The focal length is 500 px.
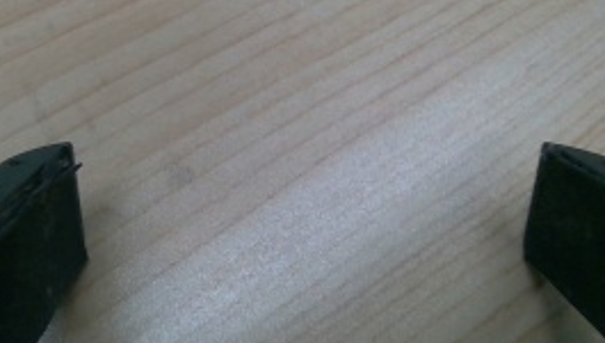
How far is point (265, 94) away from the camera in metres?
0.113

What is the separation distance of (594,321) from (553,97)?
0.057 meters

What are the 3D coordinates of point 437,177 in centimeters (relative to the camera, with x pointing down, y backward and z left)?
(0.1, -10.9, -2.8)

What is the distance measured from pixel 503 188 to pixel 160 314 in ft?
0.243

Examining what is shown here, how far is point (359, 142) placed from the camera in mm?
110

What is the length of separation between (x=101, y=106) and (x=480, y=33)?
93 mm

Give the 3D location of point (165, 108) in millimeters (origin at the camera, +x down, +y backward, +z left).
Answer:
(-14, -110, 31)

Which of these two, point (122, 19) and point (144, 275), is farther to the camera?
point (122, 19)

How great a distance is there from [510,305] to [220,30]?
0.086 m

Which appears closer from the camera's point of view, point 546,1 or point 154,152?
point 154,152

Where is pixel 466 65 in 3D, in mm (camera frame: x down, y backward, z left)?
(-25, -121, -39)

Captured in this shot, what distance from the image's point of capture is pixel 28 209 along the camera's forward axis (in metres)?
0.067

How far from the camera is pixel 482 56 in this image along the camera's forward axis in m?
0.122

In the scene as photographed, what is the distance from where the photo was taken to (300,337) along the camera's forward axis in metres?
0.094

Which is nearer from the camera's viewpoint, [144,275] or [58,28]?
[144,275]

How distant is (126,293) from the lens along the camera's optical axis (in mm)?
94

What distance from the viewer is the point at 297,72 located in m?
0.116

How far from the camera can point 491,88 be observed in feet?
0.390

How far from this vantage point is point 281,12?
0.404 ft

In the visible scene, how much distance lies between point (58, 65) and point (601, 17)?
5.32 inches

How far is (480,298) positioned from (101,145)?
0.273 feet
